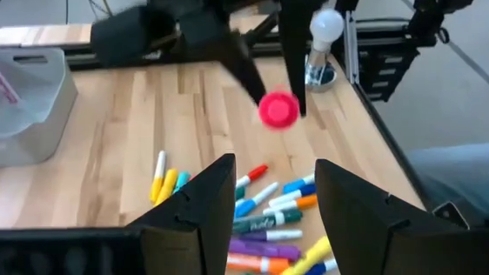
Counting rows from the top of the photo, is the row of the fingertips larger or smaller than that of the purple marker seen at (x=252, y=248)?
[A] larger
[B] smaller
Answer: [B] smaller
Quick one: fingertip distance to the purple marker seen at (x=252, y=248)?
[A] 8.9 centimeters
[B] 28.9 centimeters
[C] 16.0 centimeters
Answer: [B] 28.9 centimeters
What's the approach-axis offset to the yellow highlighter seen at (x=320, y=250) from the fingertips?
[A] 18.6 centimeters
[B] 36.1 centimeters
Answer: [A] 18.6 centimeters
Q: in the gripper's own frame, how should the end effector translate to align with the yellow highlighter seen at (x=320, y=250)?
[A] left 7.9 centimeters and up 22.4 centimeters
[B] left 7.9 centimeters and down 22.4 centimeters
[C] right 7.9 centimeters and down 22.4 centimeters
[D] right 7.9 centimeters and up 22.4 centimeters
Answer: [C] right 7.9 centimeters and down 22.4 centimeters
